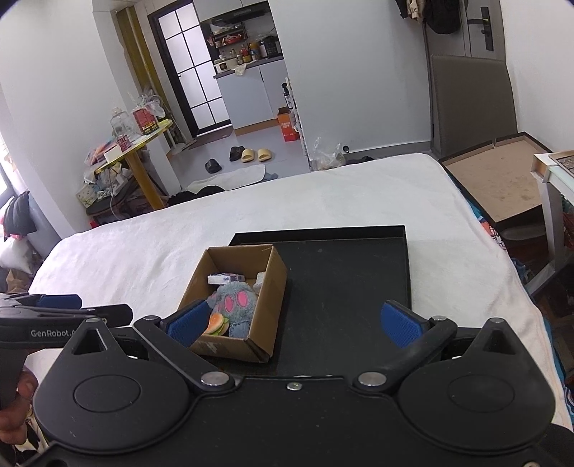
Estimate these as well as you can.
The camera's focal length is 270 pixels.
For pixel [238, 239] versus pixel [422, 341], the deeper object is pixel [238, 239].
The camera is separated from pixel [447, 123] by seventy-three centimetres.
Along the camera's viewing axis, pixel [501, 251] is forty-two centimetres out.
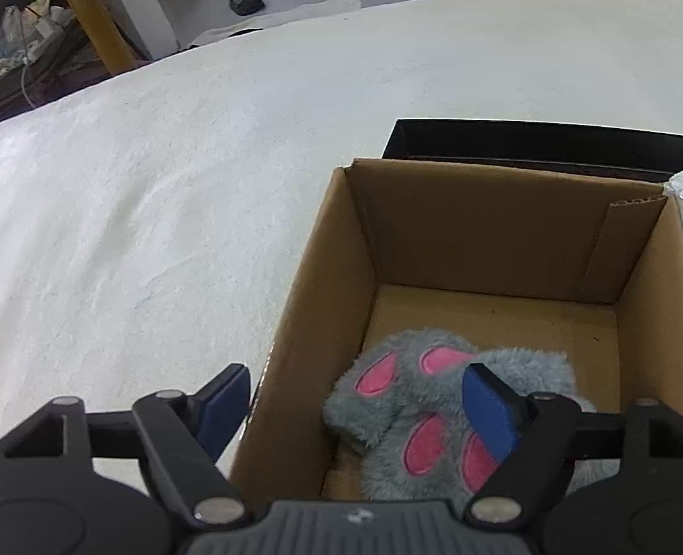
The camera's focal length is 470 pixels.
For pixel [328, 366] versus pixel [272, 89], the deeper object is pixel [272, 89].
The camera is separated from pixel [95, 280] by thirty-eight centimetres.
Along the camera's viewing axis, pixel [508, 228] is twenty centimetres out.
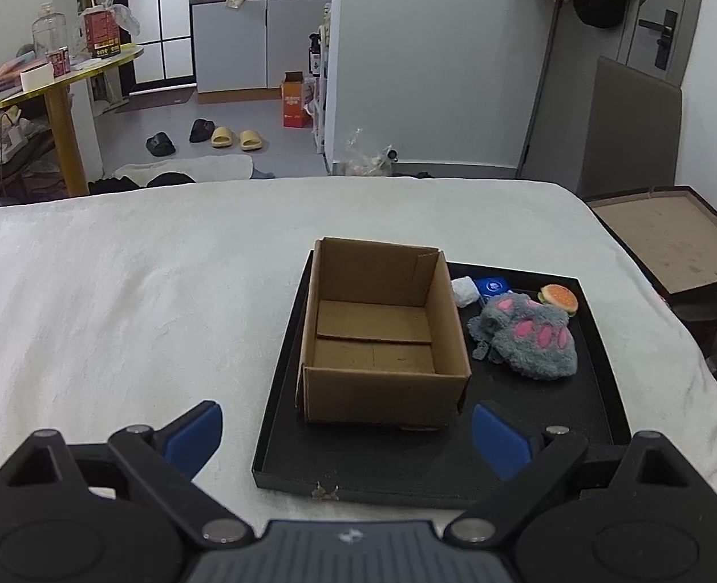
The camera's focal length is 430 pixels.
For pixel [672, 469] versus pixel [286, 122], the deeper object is pixel [286, 122].
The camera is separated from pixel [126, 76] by two hundred sixty-one centimetres.
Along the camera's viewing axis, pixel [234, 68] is two hundred forty centimetres out.
